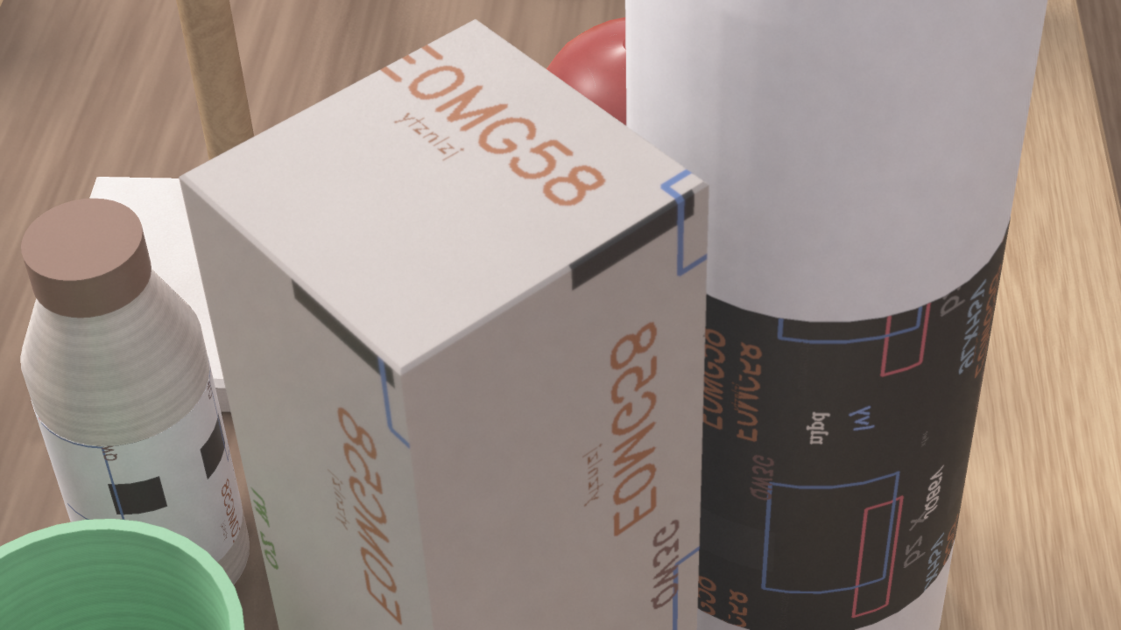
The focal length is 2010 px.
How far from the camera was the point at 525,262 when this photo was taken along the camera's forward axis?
1.185 feet

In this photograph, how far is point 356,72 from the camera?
0.748m

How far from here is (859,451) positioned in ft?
1.524

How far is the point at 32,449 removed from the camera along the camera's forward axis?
0.621 m

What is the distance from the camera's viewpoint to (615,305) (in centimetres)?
37.6

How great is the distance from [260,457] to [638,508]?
0.266 ft

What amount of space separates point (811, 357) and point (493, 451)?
95mm

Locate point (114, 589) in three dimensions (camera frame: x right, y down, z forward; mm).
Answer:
(-104, 64, 470)

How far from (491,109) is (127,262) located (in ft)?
0.464

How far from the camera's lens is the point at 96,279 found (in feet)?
1.612

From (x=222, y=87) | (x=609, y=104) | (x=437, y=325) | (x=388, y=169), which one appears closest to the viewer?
(x=437, y=325)

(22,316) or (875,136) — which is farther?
(22,316)

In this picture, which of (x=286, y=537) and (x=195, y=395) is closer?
(x=286, y=537)

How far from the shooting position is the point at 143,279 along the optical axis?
50.4 cm

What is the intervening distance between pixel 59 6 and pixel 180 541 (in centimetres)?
38.7

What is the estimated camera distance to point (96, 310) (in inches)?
19.60

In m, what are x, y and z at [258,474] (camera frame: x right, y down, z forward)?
(-0.065, 0.035, 0.436)
